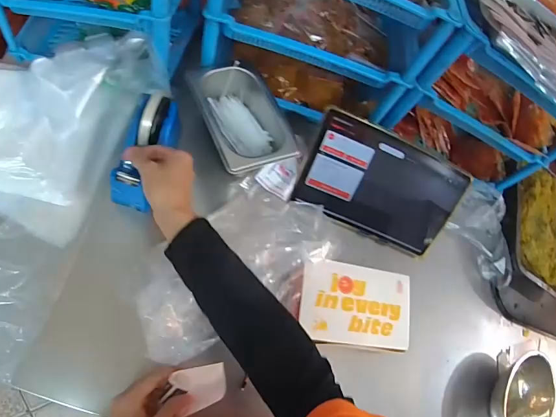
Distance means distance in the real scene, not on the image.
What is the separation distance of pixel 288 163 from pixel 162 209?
23.5 centimetres

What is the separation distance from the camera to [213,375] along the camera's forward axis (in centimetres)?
42.9

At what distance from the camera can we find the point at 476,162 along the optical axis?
0.712 meters

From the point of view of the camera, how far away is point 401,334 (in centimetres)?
52.1

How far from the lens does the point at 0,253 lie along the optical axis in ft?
1.477

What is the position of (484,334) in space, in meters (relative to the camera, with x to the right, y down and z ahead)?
(0.395, 0.206, 0.639)

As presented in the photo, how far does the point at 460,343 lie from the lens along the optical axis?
24.50 inches

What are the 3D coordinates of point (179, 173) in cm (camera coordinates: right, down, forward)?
(-11.0, -4.0, 43.8)

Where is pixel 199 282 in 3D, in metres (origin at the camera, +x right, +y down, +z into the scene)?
(-0.081, 0.078, 0.406)

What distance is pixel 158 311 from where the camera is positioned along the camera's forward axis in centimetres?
47.1

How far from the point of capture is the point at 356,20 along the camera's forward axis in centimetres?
58.3

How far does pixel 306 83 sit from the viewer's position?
658mm

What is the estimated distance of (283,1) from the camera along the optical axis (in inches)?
21.93
